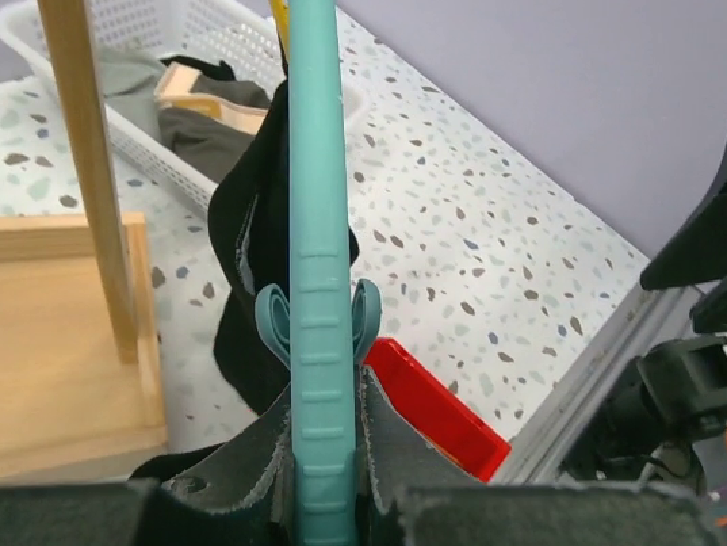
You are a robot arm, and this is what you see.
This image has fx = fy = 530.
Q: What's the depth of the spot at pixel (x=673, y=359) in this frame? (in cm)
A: It's about 47.3 centimeters away.
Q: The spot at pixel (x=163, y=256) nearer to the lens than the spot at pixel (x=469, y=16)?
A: yes
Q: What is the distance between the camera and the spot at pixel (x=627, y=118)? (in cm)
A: Around 71.3 centimeters.
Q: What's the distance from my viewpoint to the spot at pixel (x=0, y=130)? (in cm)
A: Looks like 59.5 centimeters.
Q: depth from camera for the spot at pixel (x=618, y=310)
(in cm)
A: Roughly 69.1 centimeters.
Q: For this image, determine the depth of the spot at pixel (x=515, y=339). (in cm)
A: Looks like 61.4 centimeters.
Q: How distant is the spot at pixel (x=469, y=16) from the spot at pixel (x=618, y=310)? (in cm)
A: 48.5 centimeters or so.
